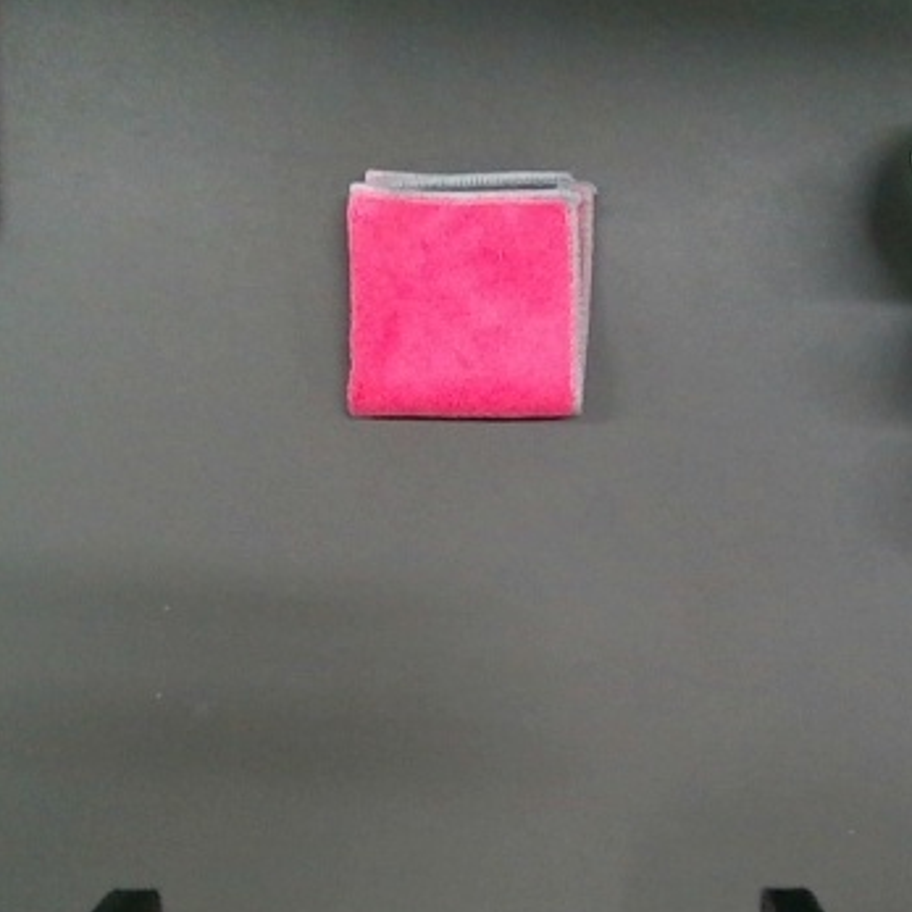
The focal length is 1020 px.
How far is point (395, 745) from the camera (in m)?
0.587
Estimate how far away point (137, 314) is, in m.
0.538
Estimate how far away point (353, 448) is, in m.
0.549
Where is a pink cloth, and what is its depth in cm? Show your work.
Location: (469, 266)
Endpoints: (470, 177), (470, 416)
Size in pixels = 416 - 177 = 239 px
True size ≈ 11.9 cm
Distance from the camera = focal length · true size / size in pixels = 1020 · 11.9 / 239 = 50.8 cm
